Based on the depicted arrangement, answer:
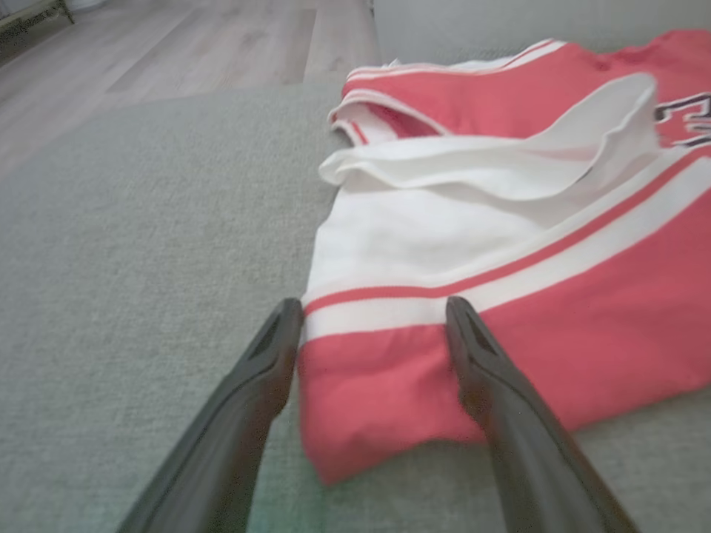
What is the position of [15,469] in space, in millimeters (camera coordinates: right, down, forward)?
(-94, 56, 97)

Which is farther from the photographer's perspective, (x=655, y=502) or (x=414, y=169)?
(x=414, y=169)

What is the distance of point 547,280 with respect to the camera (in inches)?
4.15

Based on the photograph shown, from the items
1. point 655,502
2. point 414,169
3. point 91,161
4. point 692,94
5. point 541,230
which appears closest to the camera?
point 655,502

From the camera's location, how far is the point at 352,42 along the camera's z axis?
1.467 metres

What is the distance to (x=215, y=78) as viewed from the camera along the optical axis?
1314 mm

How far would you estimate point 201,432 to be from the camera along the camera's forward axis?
65mm

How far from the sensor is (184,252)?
0.147m

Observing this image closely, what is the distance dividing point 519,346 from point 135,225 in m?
0.164

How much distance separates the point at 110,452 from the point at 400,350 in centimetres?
8.3

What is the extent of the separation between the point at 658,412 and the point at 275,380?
97 millimetres

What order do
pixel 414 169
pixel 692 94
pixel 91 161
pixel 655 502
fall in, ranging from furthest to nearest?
pixel 91 161 → pixel 692 94 → pixel 414 169 → pixel 655 502

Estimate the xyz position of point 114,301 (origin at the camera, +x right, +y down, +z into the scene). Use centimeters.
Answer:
(-8.8, 1.3, 13.4)

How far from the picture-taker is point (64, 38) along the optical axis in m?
1.923

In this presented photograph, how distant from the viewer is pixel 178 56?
1.524m

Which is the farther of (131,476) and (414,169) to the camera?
(414,169)

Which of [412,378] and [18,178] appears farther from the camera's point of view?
[18,178]

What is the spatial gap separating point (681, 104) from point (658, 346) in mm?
168

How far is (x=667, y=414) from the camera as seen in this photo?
3.35 inches

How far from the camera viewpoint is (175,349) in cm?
11.6

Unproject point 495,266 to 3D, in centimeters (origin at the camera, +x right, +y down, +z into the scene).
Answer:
(4.4, 0.0, 11.2)

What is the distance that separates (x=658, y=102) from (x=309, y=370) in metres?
0.228

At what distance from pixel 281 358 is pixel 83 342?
8.6cm
